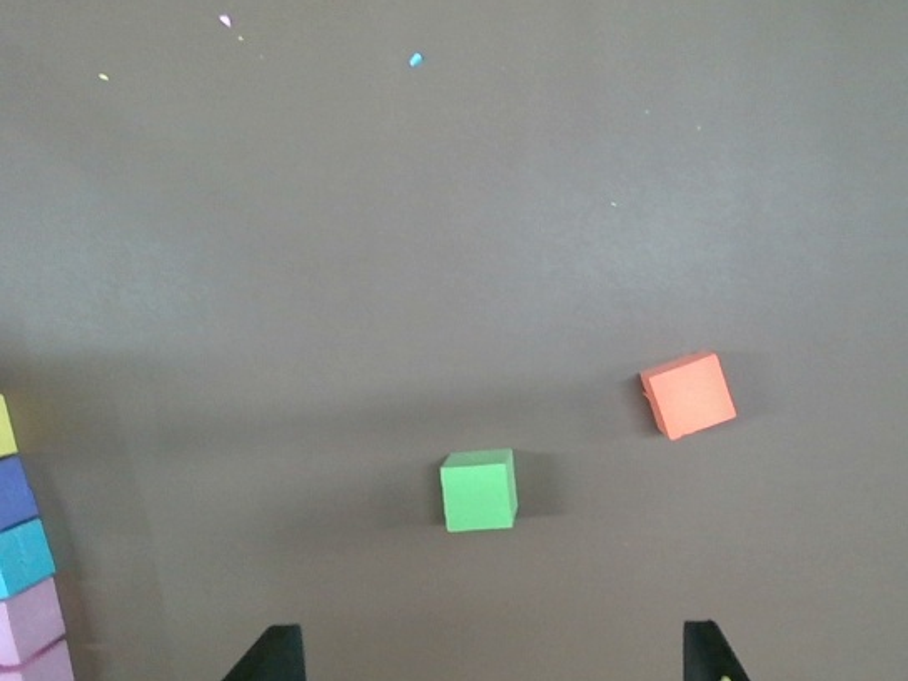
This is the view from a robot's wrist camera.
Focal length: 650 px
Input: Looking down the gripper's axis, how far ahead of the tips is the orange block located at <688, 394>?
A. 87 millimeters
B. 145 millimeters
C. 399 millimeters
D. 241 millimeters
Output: C. 399 millimeters
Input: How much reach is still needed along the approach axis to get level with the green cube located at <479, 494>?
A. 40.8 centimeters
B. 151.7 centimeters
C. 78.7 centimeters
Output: A. 40.8 centimeters
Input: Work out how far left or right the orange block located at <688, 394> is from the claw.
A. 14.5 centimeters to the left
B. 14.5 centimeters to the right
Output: B. 14.5 centimeters to the right
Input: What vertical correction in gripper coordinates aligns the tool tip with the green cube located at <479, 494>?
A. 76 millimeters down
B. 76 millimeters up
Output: A. 76 millimeters down
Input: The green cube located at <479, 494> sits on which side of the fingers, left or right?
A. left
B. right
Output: A. left
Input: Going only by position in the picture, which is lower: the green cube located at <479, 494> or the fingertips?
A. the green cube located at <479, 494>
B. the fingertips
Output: B. the fingertips
